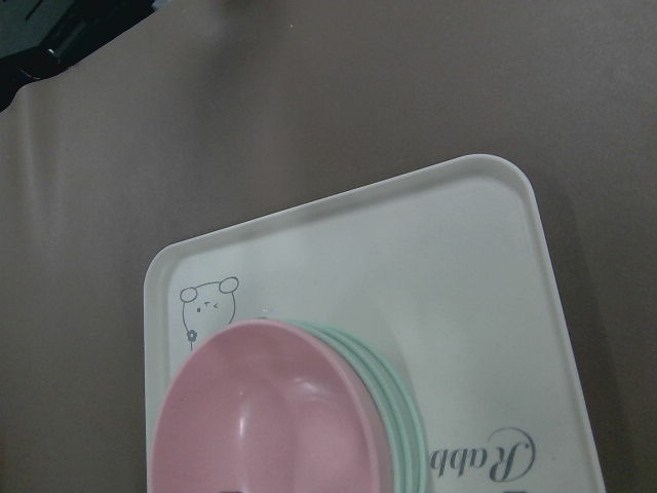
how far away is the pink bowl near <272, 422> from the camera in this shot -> 12.2 in.
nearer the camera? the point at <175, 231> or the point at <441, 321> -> The point at <441, 321>.
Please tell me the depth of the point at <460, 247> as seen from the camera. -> 11.5 in.
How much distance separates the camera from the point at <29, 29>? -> 20.9 in.
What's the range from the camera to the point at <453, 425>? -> 10.9 in.
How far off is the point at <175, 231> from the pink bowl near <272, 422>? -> 7.4 in.
